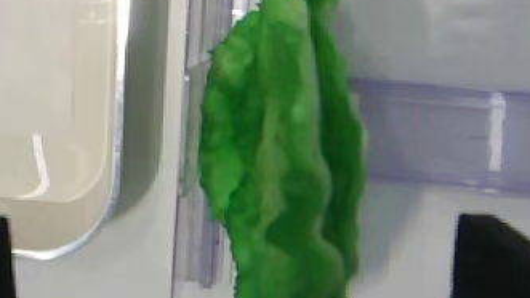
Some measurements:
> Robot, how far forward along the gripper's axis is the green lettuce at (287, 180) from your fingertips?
0.6 in
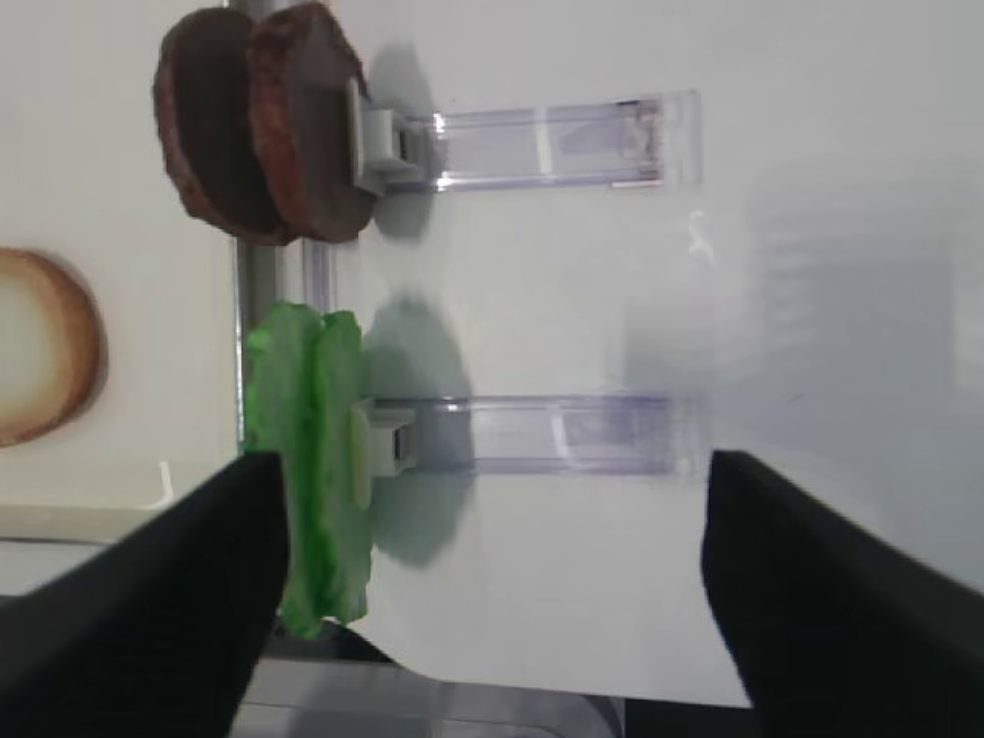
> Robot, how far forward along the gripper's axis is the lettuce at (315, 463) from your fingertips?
4.4 in
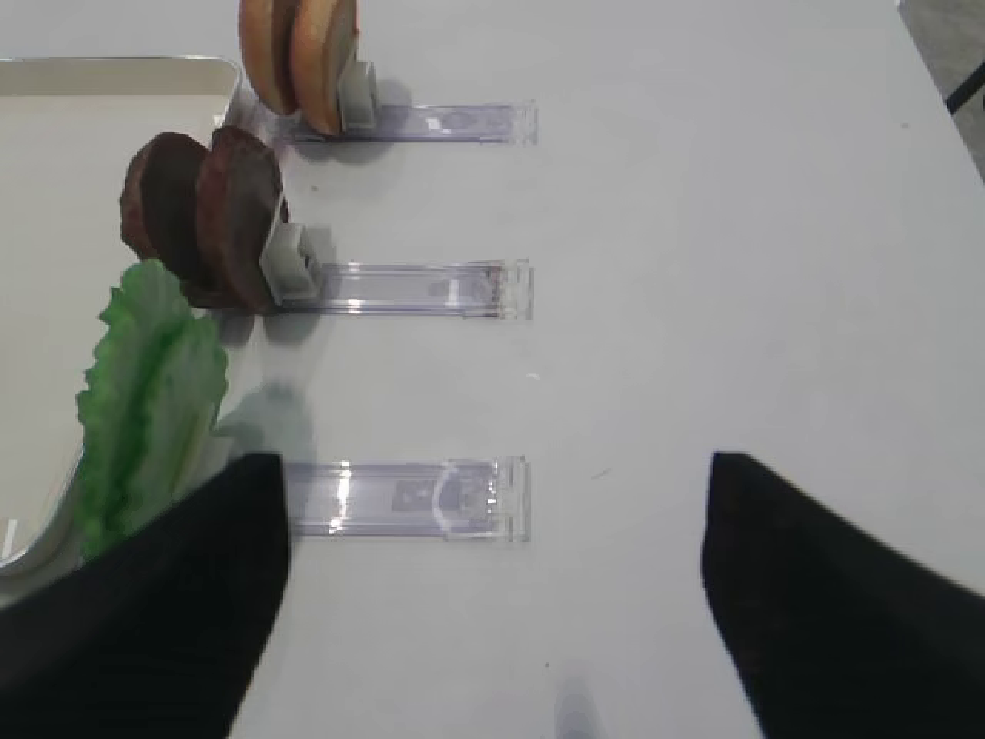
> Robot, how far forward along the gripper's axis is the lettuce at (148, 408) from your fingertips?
5.3 in
